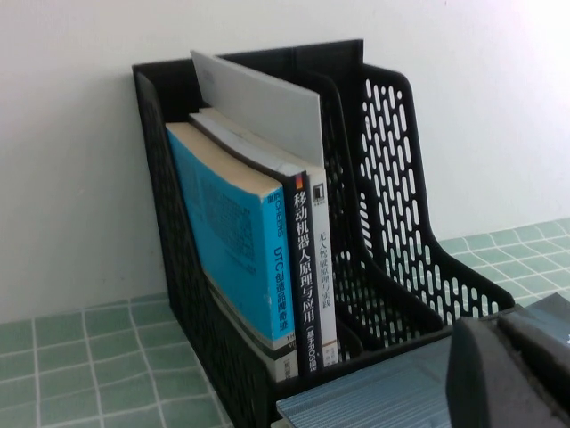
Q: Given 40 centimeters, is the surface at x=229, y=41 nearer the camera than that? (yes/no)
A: No.
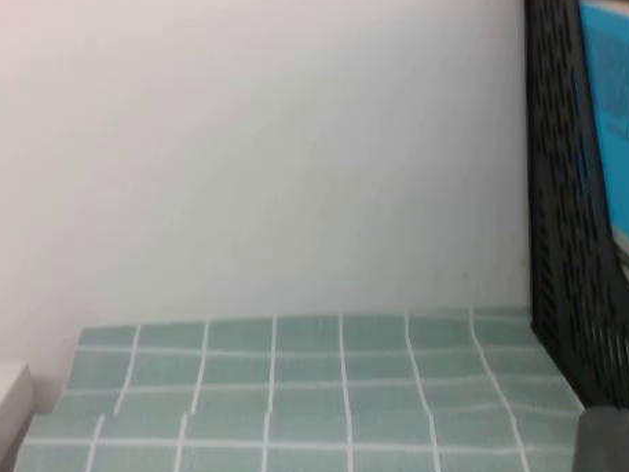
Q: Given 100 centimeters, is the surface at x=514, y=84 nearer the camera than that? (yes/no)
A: Yes.
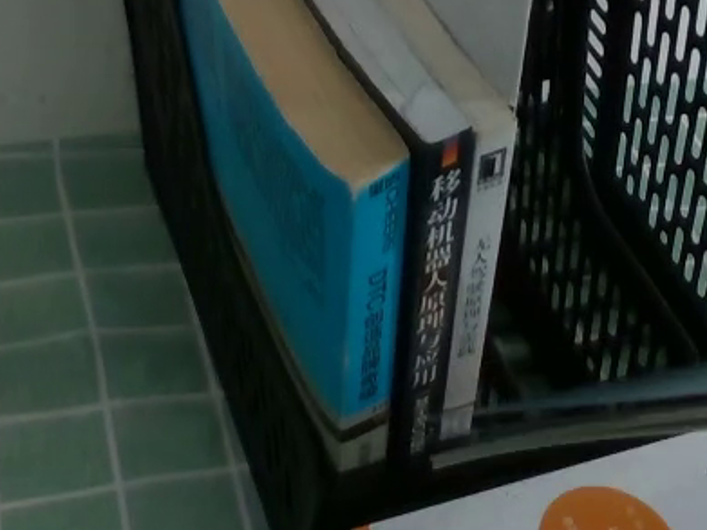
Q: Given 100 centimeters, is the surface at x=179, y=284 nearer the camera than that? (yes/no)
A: Yes.
